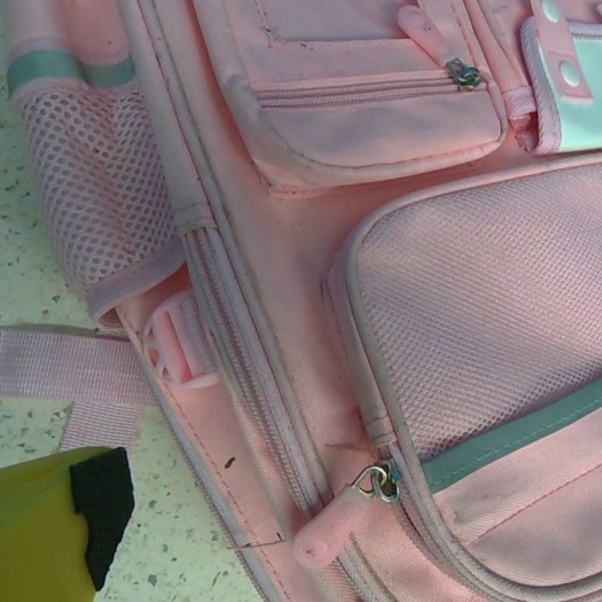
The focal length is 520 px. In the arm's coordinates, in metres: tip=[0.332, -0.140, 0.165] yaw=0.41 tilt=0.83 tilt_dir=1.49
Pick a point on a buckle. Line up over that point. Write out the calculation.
Buckle: pixel (178, 341)
Spot straight below the gripper: (260, 448)
Offset right in the picture ≈ -0.025 m
Offset up in the picture ≈ 0.035 m
Picture right, in the arm's axes = (cos(yaw), sin(yaw)) = (cos(0.41), sin(0.41)) = (0.917, 0.399)
Picture up, in the arm's axes = (-sin(yaw), cos(yaw)) = (-0.399, 0.917)
Move = offset right × picture right + offset up × picture up = -0.025 × (0.917, 0.399) + 0.035 × (-0.399, 0.917) = (-0.037, 0.022) m
New position = tip + move = (0.332, -0.140) + (-0.037, 0.022) = (0.295, -0.118) m
Distance to move = √((-0.037)² + 0.022²) = 0.043 m
Already lined up (within 0.02 m)? 0.043 ≥ 0.02, so no
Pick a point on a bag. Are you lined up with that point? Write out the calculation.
Bag: pixel (479, 301)
Spot straight below the gripper: (260, 448)
Offset right in the picture ≈ 0.071 m
Offset up in the picture ≈ 0.051 m
Picture right, in the arm's axes = (cos(yaw), sin(yaw)) = (cos(0.41), sin(0.41)) = (0.917, 0.399)
Picture up, in the arm's axes = (-sin(yaw), cos(yaw)) = (-0.399, 0.917)
Move = offset right × picture right + offset up × picture up = 0.071 × (0.917, 0.399) + 0.051 × (-0.399, 0.917) = (0.045, 0.075) m
New position = tip + move = (0.332, -0.140) + (0.045, 0.075) = (0.377, -0.065) m
Distance to move = √(0.045² + 0.075²) = 0.087 m
Lined up (within 0.02 m)? 0.087 ≥ 0.02, so no
